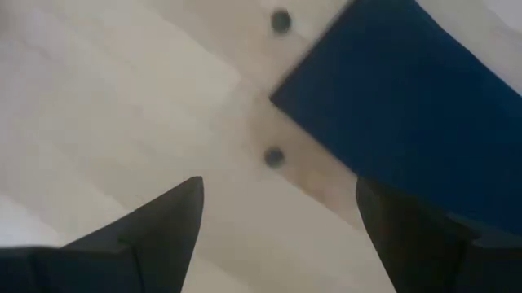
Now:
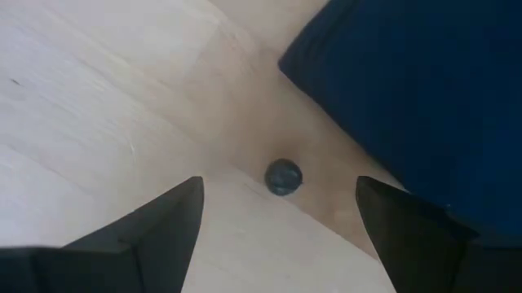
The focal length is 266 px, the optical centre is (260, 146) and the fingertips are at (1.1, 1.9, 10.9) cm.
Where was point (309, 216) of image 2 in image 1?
[291, 184]
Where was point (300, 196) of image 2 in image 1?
[284, 170]
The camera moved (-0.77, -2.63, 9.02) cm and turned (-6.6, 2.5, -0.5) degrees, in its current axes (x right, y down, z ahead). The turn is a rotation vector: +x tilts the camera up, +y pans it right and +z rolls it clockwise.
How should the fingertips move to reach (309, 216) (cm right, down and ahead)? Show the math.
In image 1: (291, 184)
Lens distortion: small
Corrected for the turn = (291, 184) rotated by (6.6, -2.5, 0.5) degrees = (279, 153)
Disparity in y = 153 - 216 = -63 px
Pixels from centre = 153 - 146 = 7 px
Depth = (focal length * move down - pixels from centre * move ahead) / disparity = (266 * (-2.63) - 7 * 9.02) / (-63) = (-699.58 - 63.14) / (-63) = -762.72 / (-63) = 12.1 cm
Right of the camera = (x - centre x) * depth / focal length = (309 - 260) * 12.1 / 266 = 2.2 cm
Down from the camera = (y - centre y) * depth / focal length = (216 - 146) * 12.1 / 266 = 3.2 cm
Offset = (right, down, depth) - fingertips = (2.2, 3.2, 12.1) - (1.1, 1.9, 10.9) = (1.1, 1.3, 1.2) cm
Between the fingers? maybe
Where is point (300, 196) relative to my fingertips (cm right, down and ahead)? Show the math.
In image 1: (284, 170)
Lens distortion: small
Corrected for the turn = (284, 170) rotated by (6.6, -2.5, 0.5) degrees = (272, 139)
Disparity in y = 139 - 196 = -57 px
Pixels from centre = 139 - 146 = -7 px
Depth = (focal length * move down - pixels from centre * move ahead) / disparity = (266 * (-2.63) - (-7) * 9.02) / (-57) = (-699.58 - (-63.14)) / (-57) = -636.44 / (-57) = 11.2 cm
Right of the camera = (x - centre x) * depth / focal length = (300 - 260) * 11.2 / 266 = 1.7 cm
Down from the camera = (y - centre y) * depth / focal length = (196 - 146) * 11.2 / 266 = 2.1 cm
Offset = (right, down, depth) - fingertips = (1.7, 2.1, 11.2) - (1.1, 1.9, 10.9) = (0.6, 0.2, 0.3) cm
Between the fingers? yes
